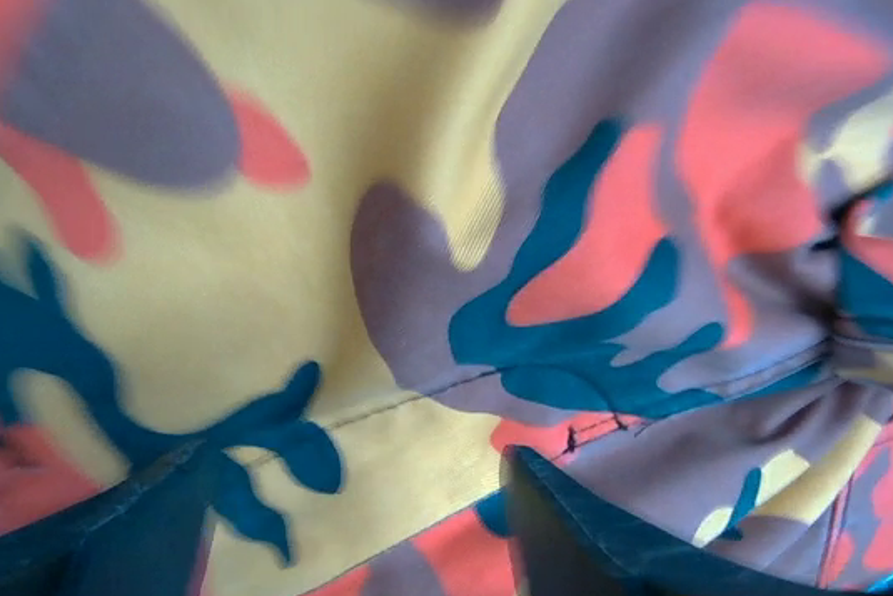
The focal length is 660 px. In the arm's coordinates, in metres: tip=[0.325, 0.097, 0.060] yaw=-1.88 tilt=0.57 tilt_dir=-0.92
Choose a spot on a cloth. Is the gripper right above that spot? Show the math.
Cloth: at (366, 234)
Where the gripper would land: (323, 406)
Gap right in the image ≈ 0.011 m
Gap up in the image ≈ 0.045 m
Image right, in the arm's axes = (cos(yaw), sin(yaw)) = (cos(-1.88), sin(-1.88)) = (-0.304, -0.953)
Image up, in the arm's axes = (-sin(yaw), cos(yaw)) = (0.953, -0.304)
Move = gap right × image right + gap up × image up = 0.011 × (-0.304, -0.953) + 0.045 × (0.953, -0.304) = (0.040, -0.024) m
Target = tip + move = (0.325, 0.097) + (0.040, -0.024) = (0.365, 0.073) m
Length of the move = √(0.040² + (-0.024)²) = 0.047 m
Lined up (within 0.02 m)? 0.047 ≥ 0.02, so no
